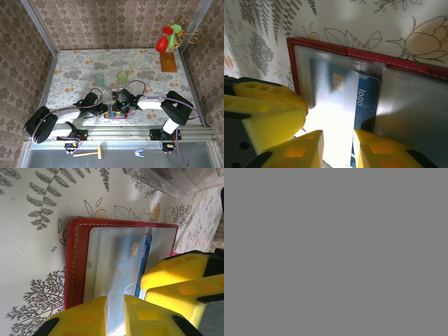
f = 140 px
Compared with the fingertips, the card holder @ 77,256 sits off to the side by two centimetres to the left.
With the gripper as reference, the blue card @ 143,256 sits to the right.
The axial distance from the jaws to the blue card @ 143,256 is four centimetres.
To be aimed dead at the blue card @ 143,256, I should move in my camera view up.
